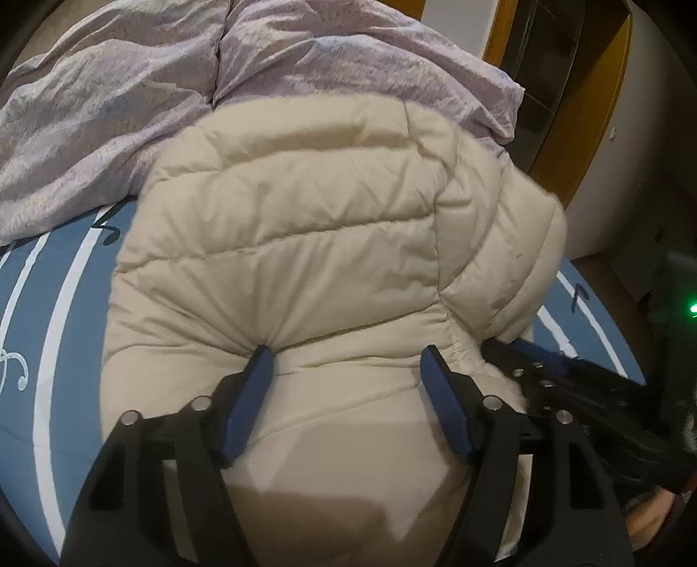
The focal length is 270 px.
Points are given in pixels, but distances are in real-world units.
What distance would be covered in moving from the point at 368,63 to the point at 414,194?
0.28 m

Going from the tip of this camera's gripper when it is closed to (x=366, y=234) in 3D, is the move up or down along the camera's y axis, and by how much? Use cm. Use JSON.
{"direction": "up", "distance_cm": 5.6}

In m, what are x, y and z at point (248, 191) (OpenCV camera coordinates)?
(-0.043, -0.040, 0.105)

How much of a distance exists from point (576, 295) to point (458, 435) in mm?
414

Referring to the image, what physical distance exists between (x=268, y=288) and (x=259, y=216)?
0.03 meters

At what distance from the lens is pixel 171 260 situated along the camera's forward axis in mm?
100

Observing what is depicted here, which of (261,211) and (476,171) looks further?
(476,171)

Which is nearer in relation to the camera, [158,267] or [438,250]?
[158,267]

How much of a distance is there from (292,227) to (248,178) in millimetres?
32

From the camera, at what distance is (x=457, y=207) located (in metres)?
0.12

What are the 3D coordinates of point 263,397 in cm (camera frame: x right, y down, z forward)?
(-3.3, 4.4, 9.4)

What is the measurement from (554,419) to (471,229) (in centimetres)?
10.0

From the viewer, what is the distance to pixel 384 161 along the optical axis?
11.9cm

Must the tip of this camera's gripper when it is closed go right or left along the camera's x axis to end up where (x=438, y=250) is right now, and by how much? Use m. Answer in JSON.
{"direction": "right", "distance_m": 0.045}

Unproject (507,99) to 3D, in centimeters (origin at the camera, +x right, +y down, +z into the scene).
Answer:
(32.1, -37.3, 36.8)

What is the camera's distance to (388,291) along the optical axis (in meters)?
0.12

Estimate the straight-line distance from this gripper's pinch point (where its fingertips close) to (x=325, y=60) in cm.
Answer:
33.8

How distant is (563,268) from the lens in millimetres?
361

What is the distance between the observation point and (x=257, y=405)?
0.09m

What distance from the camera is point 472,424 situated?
6.6 cm

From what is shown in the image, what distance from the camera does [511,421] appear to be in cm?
6.1

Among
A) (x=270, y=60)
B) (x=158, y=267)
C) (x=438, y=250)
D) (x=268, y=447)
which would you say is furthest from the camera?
(x=270, y=60)

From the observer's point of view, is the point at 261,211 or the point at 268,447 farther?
the point at 261,211

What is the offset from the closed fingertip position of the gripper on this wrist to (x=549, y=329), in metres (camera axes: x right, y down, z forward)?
(0.241, 0.018, 0.117)

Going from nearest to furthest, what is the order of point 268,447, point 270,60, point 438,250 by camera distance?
1. point 268,447
2. point 438,250
3. point 270,60

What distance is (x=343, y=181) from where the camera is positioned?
4.33 inches
